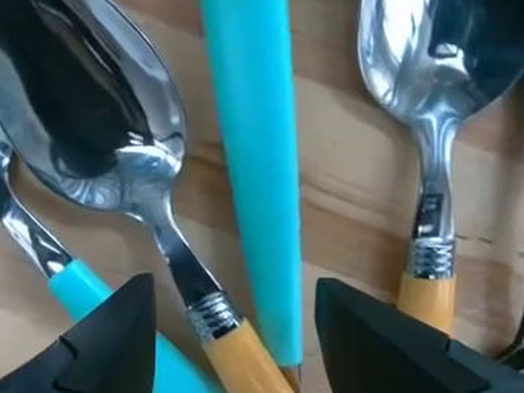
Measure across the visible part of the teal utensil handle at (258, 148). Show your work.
Actual span ≈ 1.5 cm
Opposite edges: (227, 153), (295, 143)
Span in the image = √((295 - 227)² + (153 - 143)²) = 69 px
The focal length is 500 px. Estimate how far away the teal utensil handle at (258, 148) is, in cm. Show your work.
Distance from the camera = focal length × actual span / span in the image = 500 × 1.5 / 69 = 10.9 cm
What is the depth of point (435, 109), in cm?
11.4
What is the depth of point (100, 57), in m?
0.111
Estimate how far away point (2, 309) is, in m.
0.135
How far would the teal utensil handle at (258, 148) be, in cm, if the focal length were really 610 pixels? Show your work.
Distance from the camera = focal length × actual span / span in the image = 610 × 1.5 / 69 = 13.3 cm
